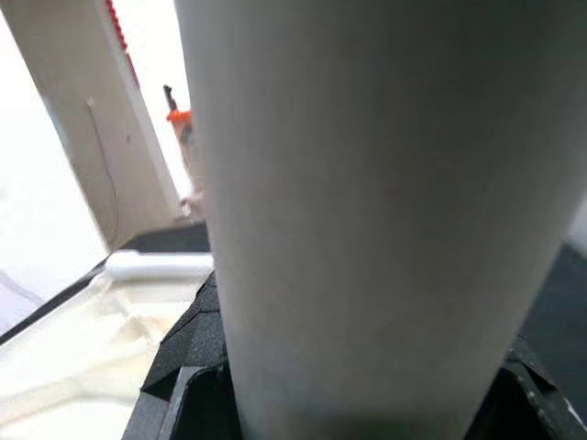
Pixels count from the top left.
Q1. Measure the straight-line distance from the point at <381, 83> to the point at <572, 106>. (Unit: m) Return JSON.
A1. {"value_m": 0.020}

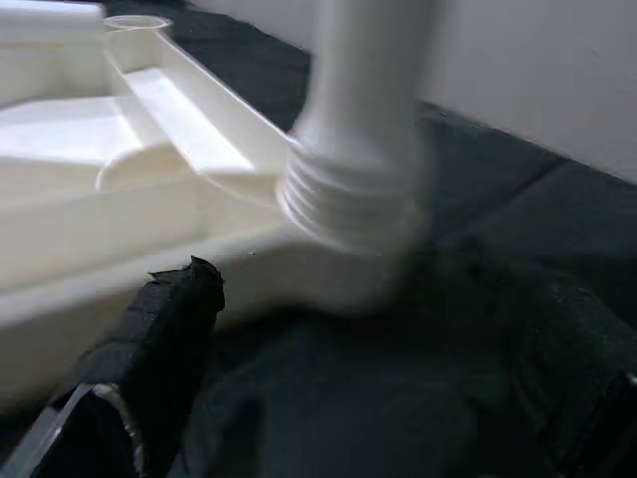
Q2. Measure the straight-line distance from the point at <105, 394> to the point at <302, 353>. (Unit: m) Return JSON.
A2. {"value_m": 0.099}

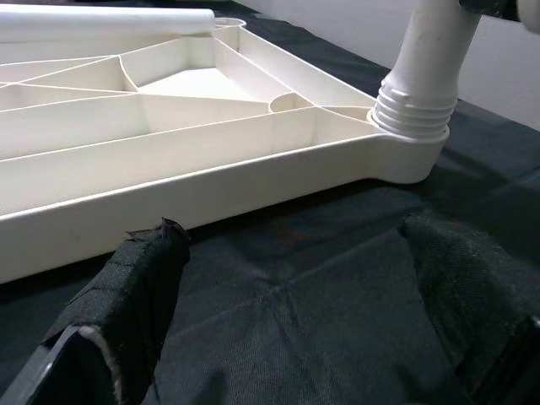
Q3. Measure the straight-line distance from the point at <28, 218> to the point at <18, 314>. (Unit: m) Return JSON.
A3. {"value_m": 0.045}

